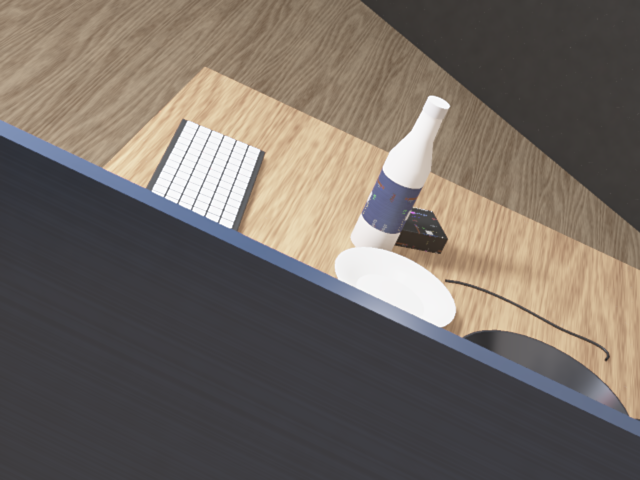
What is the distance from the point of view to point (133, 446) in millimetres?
999

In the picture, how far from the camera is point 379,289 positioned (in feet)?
5.36

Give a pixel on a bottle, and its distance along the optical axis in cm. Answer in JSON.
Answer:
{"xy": [400, 182], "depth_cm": 165.2}

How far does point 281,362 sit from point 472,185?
3030 millimetres

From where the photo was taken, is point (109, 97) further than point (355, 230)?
Yes

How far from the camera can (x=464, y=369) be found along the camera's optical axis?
90.0 centimetres

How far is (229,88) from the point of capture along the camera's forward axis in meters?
1.98

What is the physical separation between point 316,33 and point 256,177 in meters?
2.83

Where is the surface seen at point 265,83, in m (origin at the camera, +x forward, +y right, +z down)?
(3.958, -0.172, -0.495)

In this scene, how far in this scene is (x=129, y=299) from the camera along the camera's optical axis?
0.94 m

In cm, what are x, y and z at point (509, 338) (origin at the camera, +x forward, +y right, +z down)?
(158.4, 24.0, 12.5)

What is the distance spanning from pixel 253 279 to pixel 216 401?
11.4cm

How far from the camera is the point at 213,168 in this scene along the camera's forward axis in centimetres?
170.8

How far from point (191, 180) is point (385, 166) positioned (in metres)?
0.26

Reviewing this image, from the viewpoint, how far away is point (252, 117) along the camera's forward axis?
1928mm

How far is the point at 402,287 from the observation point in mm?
1660

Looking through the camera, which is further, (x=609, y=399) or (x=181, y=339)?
(x=609, y=399)

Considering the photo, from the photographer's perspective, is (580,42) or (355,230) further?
(580,42)
